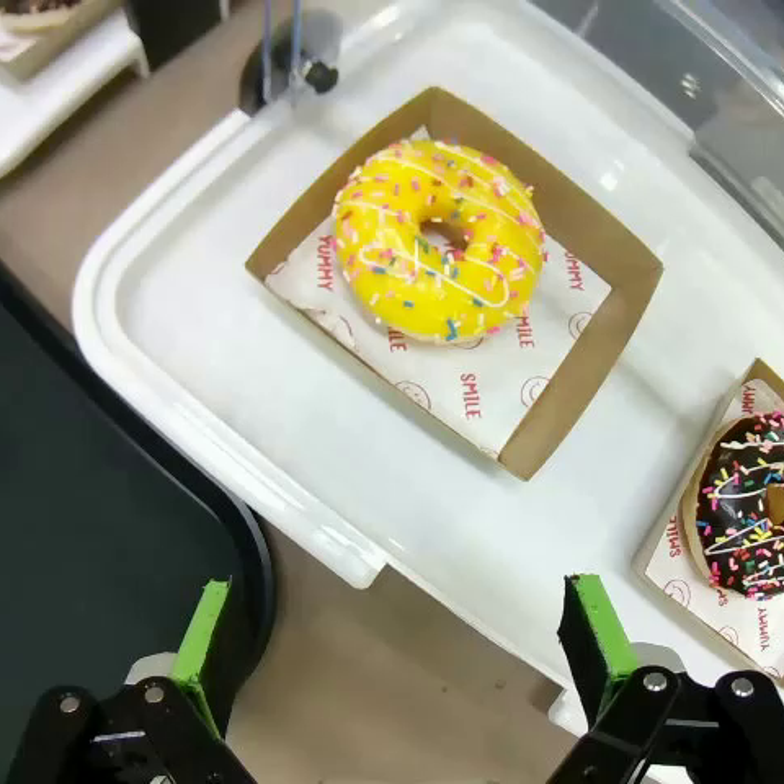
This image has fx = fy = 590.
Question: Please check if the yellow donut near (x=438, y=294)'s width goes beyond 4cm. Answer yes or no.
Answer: Yes

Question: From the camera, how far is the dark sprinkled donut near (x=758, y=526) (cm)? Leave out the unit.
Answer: 24.5

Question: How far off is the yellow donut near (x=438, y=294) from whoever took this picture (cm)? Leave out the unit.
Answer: 23.2

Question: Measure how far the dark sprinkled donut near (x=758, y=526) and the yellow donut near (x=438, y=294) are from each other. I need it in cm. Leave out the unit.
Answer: 18.0

